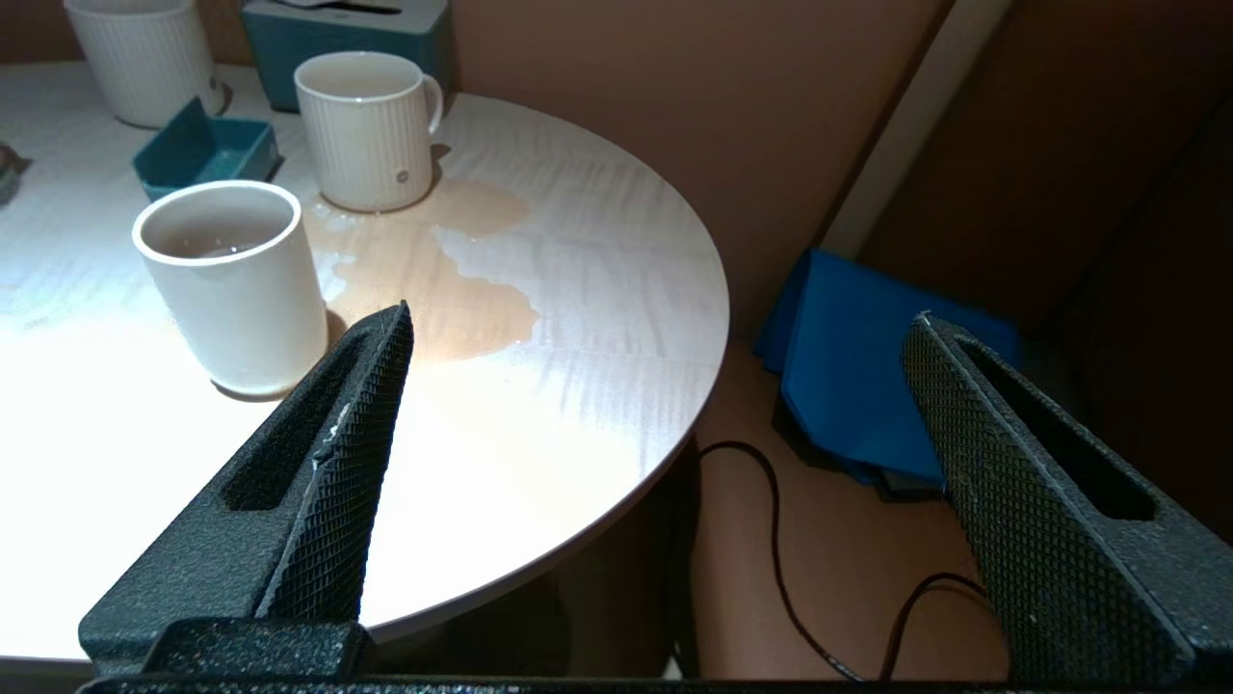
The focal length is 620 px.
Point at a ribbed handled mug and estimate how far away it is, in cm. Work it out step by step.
Pixel: (366, 130)
Edge pixels: (363, 51), (386, 211)
Apparent span = √((386 − 363)² + (211 − 51)²) = 162 px
Actual span ≈ 12.6 cm
Distance from the camera = focal length × actual span ÷ apparent span = 620 × 12.6 ÷ 162 = 48.2 cm
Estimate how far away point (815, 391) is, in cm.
69.1
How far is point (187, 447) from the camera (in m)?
0.323
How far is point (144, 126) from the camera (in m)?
0.548
